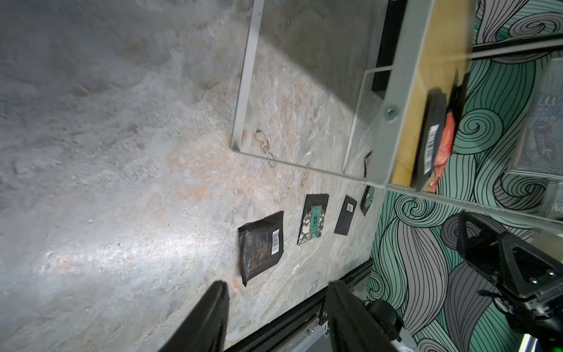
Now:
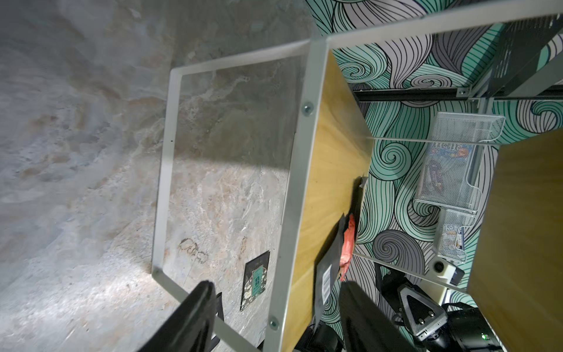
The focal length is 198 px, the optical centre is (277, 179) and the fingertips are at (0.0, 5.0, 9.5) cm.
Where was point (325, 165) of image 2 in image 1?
out of view
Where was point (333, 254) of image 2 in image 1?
[441, 117]
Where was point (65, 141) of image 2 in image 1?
out of view
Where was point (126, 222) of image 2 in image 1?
[216, 80]
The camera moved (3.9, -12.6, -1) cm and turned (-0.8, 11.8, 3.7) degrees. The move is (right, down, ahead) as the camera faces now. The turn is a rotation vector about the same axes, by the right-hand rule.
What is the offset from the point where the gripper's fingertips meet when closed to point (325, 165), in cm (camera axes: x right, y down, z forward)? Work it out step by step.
In image 1: out of view, so can't triangulate
Depth ≈ 14.1 cm
Right of the camera = (x - centre x) × depth / focal length = (325 - 277) × 14.1 / 198 = 3.4 cm
Down from the camera = (y - centre y) × depth / focal length = (165 - 179) × 14.1 / 198 = -1.0 cm
Offset = (right, down, depth) - fingertips = (3.4, -1.0, 14.1) - (0.0, 5.0, 9.5) = (3.4, -6.0, 4.6) cm
Between the fingers? no
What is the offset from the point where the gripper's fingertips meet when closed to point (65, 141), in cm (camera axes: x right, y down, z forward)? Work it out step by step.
In image 1: out of view, so can't triangulate
Depth ≈ 14.4 cm
Right of the camera ≈ -15.6 cm
Down from the camera ≈ -2.6 cm
Offset = (right, down, depth) - fingertips = (-15.6, -2.6, 14.4) - (0.0, 5.0, 9.5) = (-15.6, -7.6, 4.9) cm
Between the fingers? no
